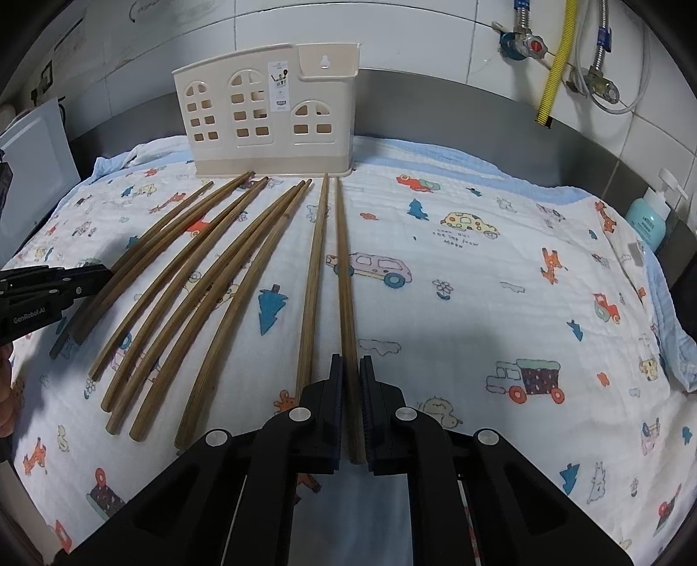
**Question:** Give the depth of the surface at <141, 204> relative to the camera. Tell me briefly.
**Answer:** 23 centimeters from the camera.

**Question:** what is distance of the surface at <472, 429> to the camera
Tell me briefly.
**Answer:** Close to 11 centimeters.

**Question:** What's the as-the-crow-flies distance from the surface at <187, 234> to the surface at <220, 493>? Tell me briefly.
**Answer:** Around 21 centimeters.

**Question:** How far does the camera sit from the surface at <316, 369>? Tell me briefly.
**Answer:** 13 centimeters, roughly.

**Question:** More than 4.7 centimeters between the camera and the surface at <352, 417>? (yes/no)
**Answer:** yes

